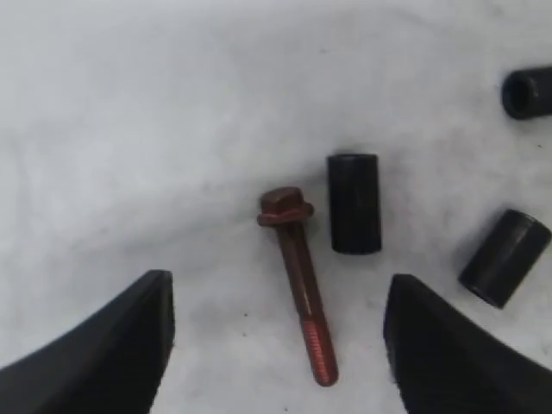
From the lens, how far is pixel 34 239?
0.144 m

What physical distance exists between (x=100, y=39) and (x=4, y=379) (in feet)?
0.356

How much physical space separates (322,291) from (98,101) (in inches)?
4.07

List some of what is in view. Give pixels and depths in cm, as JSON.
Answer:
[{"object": "loose sleeve", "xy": [354, 203], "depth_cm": 14.5}, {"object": "bolt", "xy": [304, 289], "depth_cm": 15.0}]

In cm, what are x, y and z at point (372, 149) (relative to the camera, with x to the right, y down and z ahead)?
(3.5, -1.4, 15.7)

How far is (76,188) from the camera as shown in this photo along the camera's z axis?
14.4cm

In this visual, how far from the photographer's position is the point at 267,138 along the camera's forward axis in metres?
0.151

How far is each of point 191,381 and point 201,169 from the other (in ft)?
0.256

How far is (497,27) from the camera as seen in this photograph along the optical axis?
160mm

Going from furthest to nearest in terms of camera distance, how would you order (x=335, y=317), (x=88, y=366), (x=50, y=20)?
(x=335, y=317) → (x=50, y=20) → (x=88, y=366)

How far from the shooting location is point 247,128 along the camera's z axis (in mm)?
150

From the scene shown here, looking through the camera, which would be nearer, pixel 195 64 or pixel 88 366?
pixel 88 366

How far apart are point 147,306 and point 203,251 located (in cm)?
4.3

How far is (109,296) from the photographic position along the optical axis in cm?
9.7

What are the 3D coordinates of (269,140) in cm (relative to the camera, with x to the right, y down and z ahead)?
(-0.3, -1.7, 15.1)

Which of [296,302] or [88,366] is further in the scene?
[296,302]

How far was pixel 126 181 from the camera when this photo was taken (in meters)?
0.146

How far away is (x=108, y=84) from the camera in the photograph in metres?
0.142
